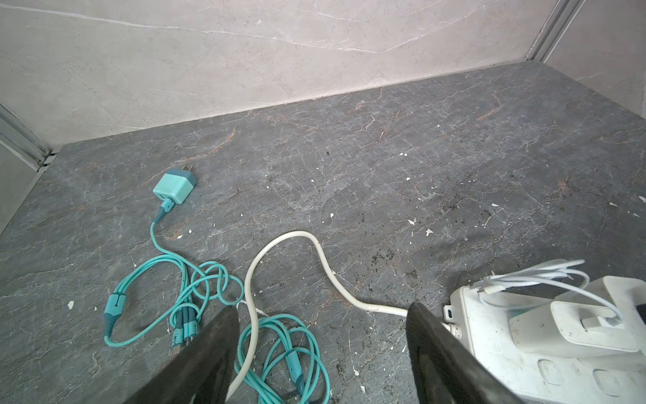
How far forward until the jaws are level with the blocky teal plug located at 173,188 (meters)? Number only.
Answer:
0.245
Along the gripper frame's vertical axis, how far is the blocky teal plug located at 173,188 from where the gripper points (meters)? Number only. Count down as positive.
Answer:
0.061
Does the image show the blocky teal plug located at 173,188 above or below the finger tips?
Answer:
above
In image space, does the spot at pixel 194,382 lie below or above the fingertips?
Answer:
below
